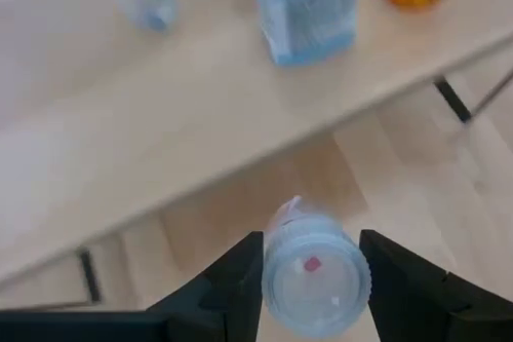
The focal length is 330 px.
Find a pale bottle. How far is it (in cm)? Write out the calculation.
Location: (315, 279)
Opposite edges: (264, 242), (364, 308)
Span in pixels = sqrt((364 - 264)^2 + (308 - 242)^2) = 120 px
Physical span ≈ 3.5 cm
Distance from the camera = focal length * physical span / span in pixels = 330 * 3.5 / 120 = 9.6 cm
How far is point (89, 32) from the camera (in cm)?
22.0
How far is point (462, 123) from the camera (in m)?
0.314
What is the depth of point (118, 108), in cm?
20.0
